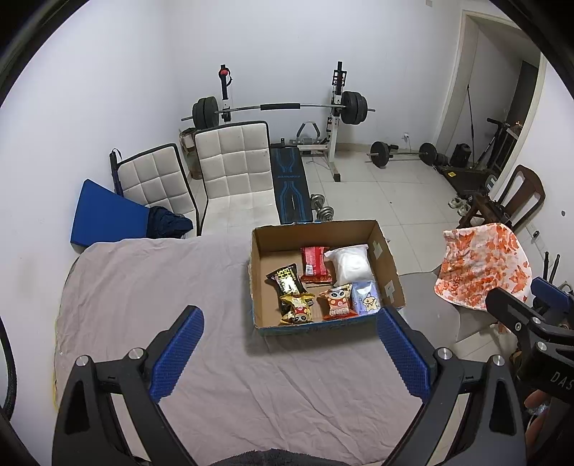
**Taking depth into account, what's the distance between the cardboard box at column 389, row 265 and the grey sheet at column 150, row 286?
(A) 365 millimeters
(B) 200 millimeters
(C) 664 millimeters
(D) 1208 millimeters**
C

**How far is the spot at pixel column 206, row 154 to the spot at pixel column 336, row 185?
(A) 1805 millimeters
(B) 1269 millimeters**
B

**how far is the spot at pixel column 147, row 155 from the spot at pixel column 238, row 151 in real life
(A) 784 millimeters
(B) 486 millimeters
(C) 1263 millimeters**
B

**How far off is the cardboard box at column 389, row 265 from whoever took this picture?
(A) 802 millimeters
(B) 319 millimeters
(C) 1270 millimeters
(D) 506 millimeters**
D

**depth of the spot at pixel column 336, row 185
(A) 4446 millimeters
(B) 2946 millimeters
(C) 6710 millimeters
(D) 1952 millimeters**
D

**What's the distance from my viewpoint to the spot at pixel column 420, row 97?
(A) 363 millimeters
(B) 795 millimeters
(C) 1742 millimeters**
C

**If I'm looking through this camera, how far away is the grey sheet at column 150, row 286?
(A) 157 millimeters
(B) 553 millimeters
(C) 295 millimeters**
B

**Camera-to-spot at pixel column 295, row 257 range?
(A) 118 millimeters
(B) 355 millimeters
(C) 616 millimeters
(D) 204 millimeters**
C

